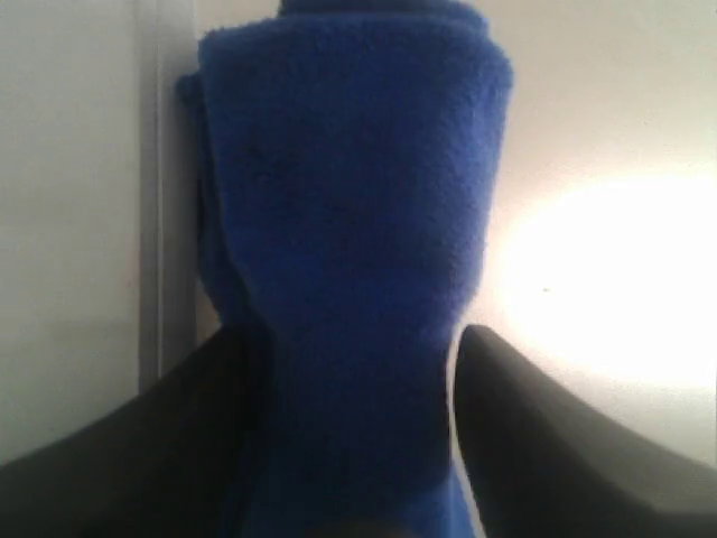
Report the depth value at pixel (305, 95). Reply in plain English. The camera sees pixel (305, 95) at a depth of 0.095 m.
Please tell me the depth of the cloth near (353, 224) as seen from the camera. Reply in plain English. The range from the camera to the cloth near (353, 224) is 0.099 m.
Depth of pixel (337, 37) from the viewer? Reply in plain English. From the viewpoint of this photo, pixel (337, 37) is 0.093 m away.
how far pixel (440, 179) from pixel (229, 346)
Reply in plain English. Between pixel (440, 179) and pixel (229, 346), the distance is 0.053 m.
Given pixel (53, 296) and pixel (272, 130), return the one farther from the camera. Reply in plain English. In terms of distance to the camera, between pixel (53, 296) and pixel (272, 130) the larger belongs to pixel (53, 296).
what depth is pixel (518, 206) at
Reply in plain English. The camera sees pixel (518, 206) at a depth of 0.248 m.
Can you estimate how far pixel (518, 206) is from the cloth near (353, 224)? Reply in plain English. A straight line from the cloth near (353, 224) to pixel (518, 206) would be 0.166 m long.
